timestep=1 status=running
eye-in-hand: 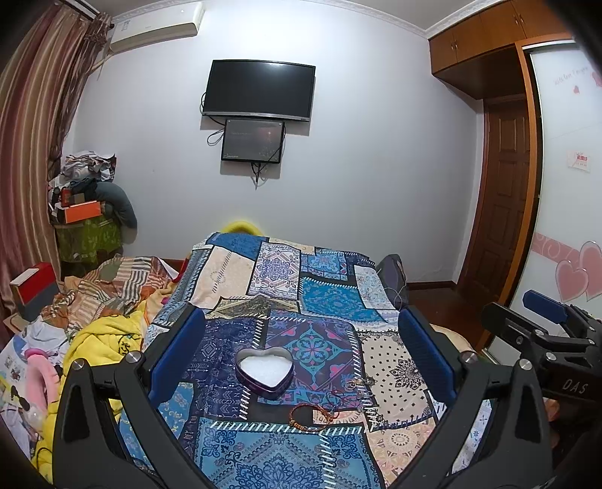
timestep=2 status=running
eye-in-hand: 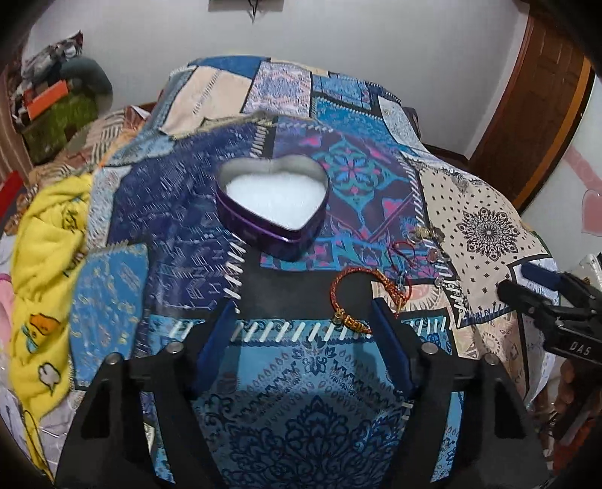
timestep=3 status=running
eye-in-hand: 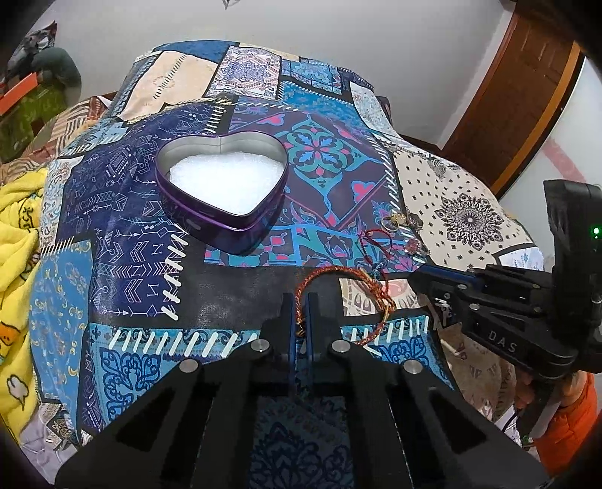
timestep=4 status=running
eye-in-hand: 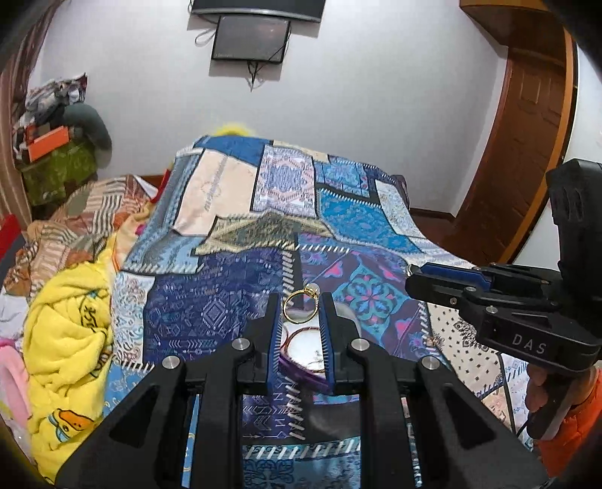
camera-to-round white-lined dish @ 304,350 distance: 0.7 ft
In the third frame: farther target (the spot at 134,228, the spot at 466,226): the spot at 466,226
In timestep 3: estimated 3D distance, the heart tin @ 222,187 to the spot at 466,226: 0.9 ft
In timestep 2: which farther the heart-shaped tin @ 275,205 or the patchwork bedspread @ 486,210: the patchwork bedspread
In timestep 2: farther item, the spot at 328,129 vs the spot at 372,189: the spot at 328,129
